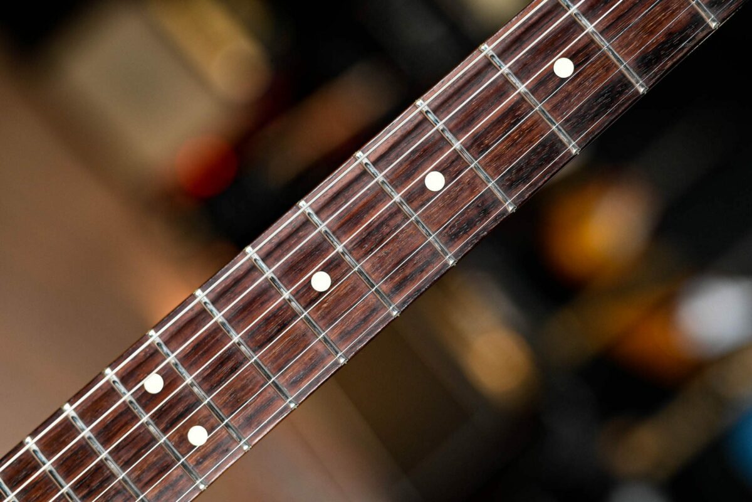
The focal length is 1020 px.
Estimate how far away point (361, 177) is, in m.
0.330
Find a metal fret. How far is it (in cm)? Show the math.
Location: (154, 428)
Edge pixels: (104, 369), (205, 489)
Size in pixels = √((205 − 104)² + (489 − 369)²) = 157 px
Physical size ≈ 5.1 cm
Depth = focal length × physical size ÷ size in pixels = 1020 × 5.1 ÷ 157 = 33.1 cm
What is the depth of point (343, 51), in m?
0.436
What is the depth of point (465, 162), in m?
0.328
